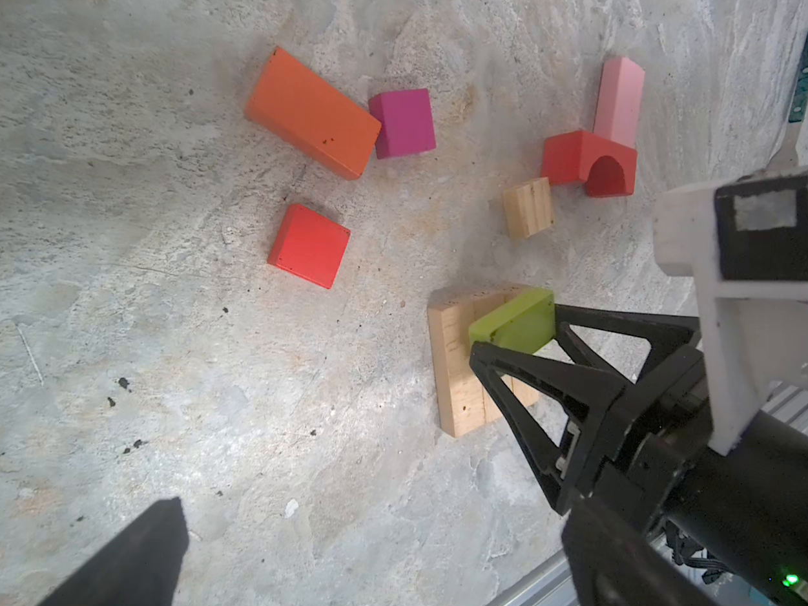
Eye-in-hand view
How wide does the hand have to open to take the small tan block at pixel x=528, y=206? 3.3cm
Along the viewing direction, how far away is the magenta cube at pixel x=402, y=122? 22.4cm
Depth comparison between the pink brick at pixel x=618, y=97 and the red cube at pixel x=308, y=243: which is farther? the pink brick
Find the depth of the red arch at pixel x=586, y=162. 27.4cm
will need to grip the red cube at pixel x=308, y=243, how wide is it 3.3cm
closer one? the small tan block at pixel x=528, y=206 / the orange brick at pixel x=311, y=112 the orange brick
